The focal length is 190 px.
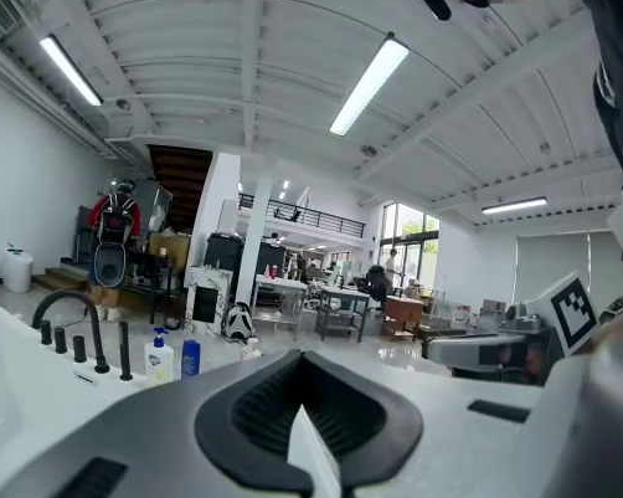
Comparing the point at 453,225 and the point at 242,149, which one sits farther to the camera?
the point at 453,225

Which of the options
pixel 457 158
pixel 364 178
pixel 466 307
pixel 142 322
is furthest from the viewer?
pixel 466 307

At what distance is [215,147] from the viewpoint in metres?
2.527

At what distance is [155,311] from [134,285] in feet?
1.570

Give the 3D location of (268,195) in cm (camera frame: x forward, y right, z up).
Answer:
(272.7, -63.8, 81.0)

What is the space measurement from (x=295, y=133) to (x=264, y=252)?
1851 mm

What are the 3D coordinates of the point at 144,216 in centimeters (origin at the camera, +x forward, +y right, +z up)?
(230.8, -259.7, 55.1)

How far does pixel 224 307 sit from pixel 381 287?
317.3 cm

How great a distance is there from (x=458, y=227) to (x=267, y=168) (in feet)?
14.980

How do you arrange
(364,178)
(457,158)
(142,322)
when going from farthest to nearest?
(364,178) → (457,158) → (142,322)

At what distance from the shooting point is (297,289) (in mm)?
2550

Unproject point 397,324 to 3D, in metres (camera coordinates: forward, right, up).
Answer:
(3.151, 1.619, -1.390)

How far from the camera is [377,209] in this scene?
5.490 metres

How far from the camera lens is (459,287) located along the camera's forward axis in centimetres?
424.7

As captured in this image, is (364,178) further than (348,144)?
Yes

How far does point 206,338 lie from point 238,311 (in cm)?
51.3

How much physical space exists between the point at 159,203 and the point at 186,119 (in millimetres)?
1386

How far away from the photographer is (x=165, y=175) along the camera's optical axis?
9.966ft

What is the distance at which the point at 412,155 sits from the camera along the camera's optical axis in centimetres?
245.1

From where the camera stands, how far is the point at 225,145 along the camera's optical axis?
2.492 m

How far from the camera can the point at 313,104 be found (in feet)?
6.252

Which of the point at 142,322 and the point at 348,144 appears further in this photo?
the point at 348,144

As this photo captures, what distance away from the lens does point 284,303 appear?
2878mm
